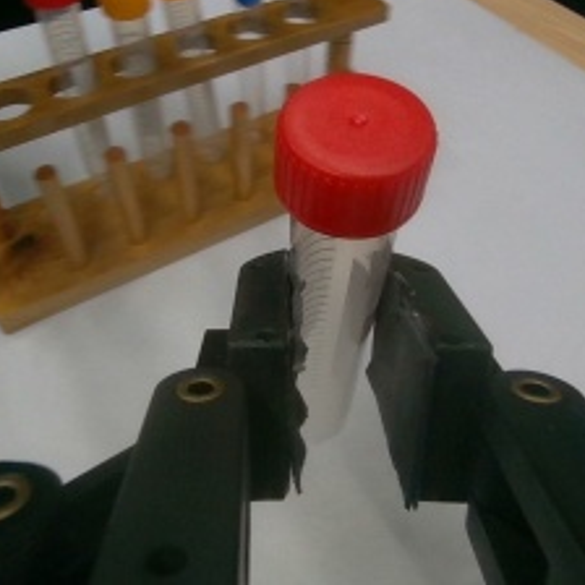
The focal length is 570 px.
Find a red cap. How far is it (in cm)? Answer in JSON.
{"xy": [353, 129], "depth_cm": 5.7}
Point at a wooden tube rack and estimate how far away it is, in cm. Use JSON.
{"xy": [142, 218], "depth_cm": 27.6}
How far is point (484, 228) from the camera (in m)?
0.313
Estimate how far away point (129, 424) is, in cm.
24.2
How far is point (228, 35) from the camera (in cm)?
27.4
